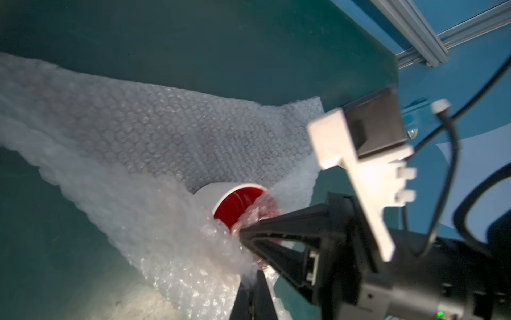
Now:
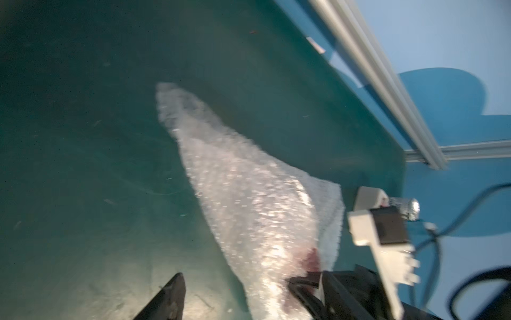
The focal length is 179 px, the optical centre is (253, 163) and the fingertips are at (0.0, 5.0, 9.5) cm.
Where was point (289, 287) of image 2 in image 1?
[245, 244]
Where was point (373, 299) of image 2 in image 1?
[351, 235]
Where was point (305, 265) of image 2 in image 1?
[264, 211]
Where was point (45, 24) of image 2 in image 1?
out of view
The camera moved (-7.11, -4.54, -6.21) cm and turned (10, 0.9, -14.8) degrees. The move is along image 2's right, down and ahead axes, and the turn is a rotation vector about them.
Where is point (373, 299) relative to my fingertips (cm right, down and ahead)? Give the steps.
Match in image 1: (351, 235)
Lens distortion: small
Without the rotation = (351, 235) rotated by (-10, -0.9, 14.8) degrees = (330, 299)
Parallax in x = 330 - 373 = -43 px
Pixels from centre = 330 - 253 = 77 px
Depth = (focal length · move right - pixels from centre · move ahead) / parallax = (179 · (-7.11) - 77 · (-6.21)) / (-43) = (-1272.69 - (-478.17)) / (-43) = -794.52 / (-43) = 18.5 cm
Right of the camera ≈ 12.5 cm
Down from the camera ≈ 13.1 cm
Offset = (right, down, depth) - fingertips = (12.5, 13.1, 18.5) - (0.0, 5.0, 9.5) = (12.5, 8.1, 9.0) cm
If I closed now, would that point be between the fingertips? no
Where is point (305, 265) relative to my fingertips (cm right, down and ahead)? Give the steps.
Match in image 1: (264, 211)
Lens distortion: small
Without the rotation = (264, 211) rotated by (-10, -0.9, 14.8) degrees = (244, 247)
Parallax in x = 244 - 305 = -61 px
Pixels from centre = 244 - 253 = -9 px
Depth = (focal length · move right - pixels from centre · move ahead) / parallax = (179 · (-7.11) - (-9) · (-6.21)) / (-61) = (-1272.69 - 55.89) / (-61) = -1328.58 / (-61) = 21.8 cm
Right of the camera ≈ 6.3 cm
Down from the camera ≈ 11.6 cm
Offset = (right, down, depth) - fingertips = (6.3, 11.6, 21.8) - (0.0, 5.0, 9.5) = (6.3, 6.6, 12.3) cm
If I closed now, would that point be between the fingertips? no
